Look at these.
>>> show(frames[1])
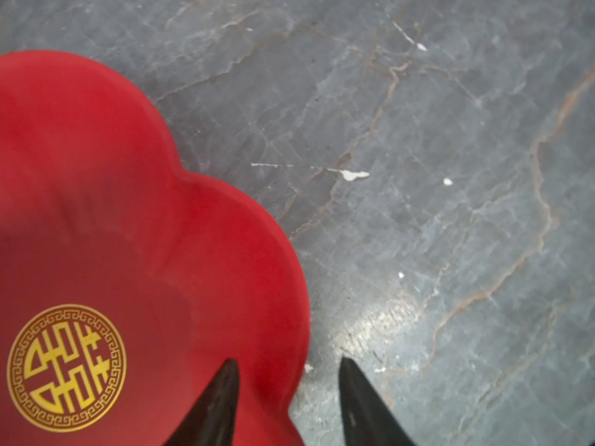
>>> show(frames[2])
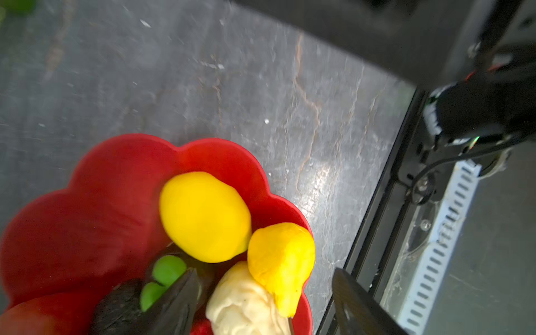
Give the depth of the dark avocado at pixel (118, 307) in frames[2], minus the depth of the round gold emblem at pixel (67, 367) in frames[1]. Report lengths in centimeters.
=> 2.3cm
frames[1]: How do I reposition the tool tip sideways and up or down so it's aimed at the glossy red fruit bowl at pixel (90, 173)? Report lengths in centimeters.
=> 9.4cm left / 5.5cm up
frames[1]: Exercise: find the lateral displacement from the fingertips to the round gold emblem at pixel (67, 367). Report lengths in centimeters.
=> 11.4cm left
